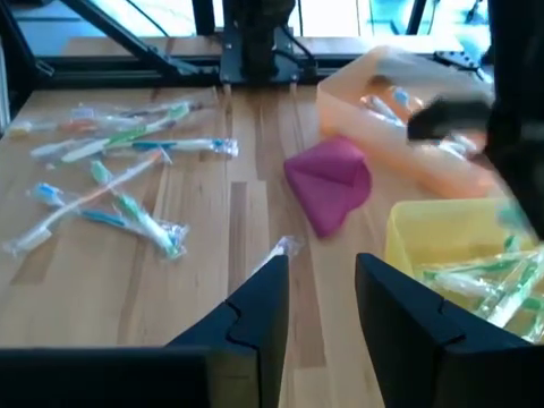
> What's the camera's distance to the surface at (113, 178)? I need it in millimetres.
~458 mm
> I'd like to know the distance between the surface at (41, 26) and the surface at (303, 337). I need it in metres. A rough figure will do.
~3.16 m
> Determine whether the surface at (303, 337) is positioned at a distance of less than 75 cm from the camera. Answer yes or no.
yes
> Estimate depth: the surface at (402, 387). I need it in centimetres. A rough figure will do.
~7 cm
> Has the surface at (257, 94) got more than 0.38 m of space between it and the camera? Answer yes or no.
yes
